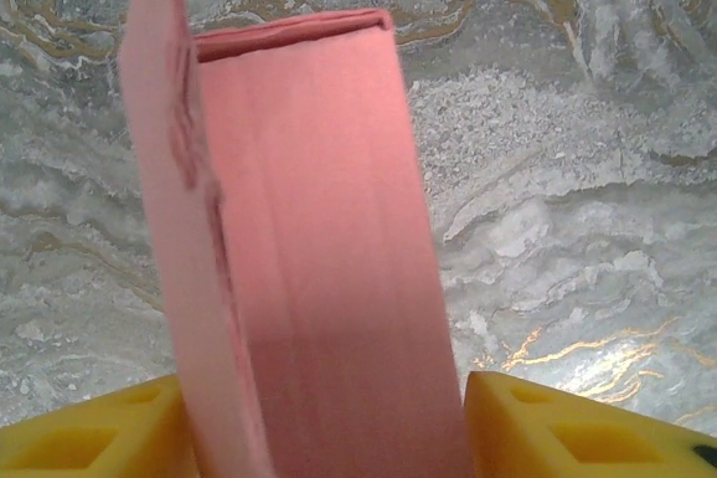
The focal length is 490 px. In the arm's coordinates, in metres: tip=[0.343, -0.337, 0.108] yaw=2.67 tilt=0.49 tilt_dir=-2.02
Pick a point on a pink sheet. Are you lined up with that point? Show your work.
Pink sheet: pixel (302, 291)
Where the gripper would land: (332, 401)
Offset right in the image ≈ -0.004 m
Offset up in the image ≈ 0.024 m
Image right, in the arm's axes = (cos(yaw), sin(yaw)) = (cos(2.67), sin(2.67)) = (-0.891, 0.454)
Image up, in the arm's axes = (-sin(yaw), cos(yaw)) = (-0.454, -0.891)
Move = offset right × image right + offset up × image up = -0.004 × (-0.891, 0.454) + 0.024 × (-0.454, -0.891) = (-0.007, -0.023) m
Target = tip + move = (0.343, -0.337) + (-0.007, -0.023) = (0.336, -0.360) m
Distance to move = √((-0.007)² + (-0.023)²) = 0.024 m
Lined up (within 0.02 m)? 0.024 ≥ 0.02, so no
